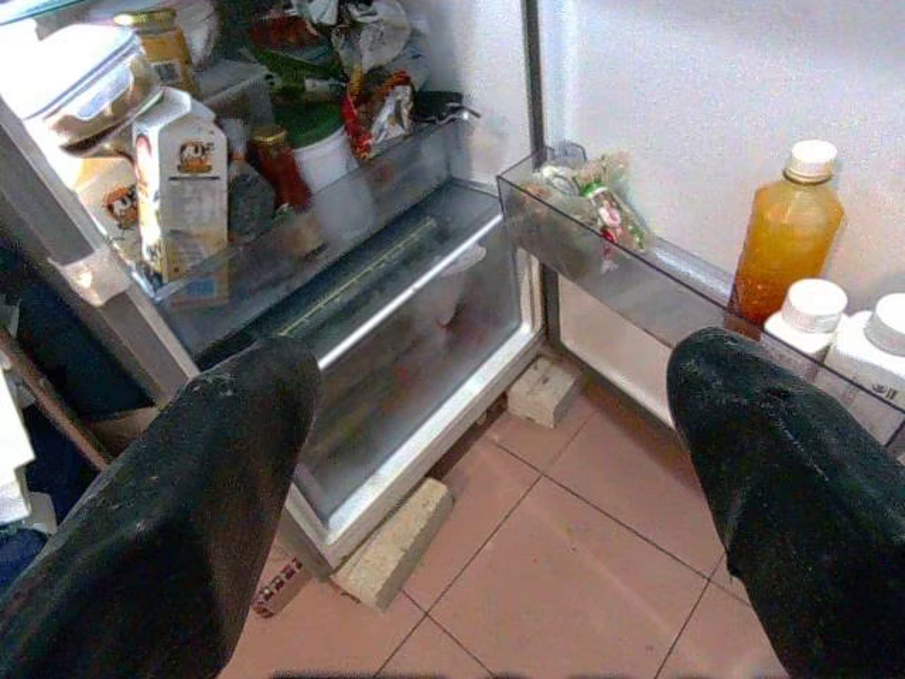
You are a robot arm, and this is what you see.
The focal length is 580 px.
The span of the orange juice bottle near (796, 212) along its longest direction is six inches.
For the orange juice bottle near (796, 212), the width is two inches.
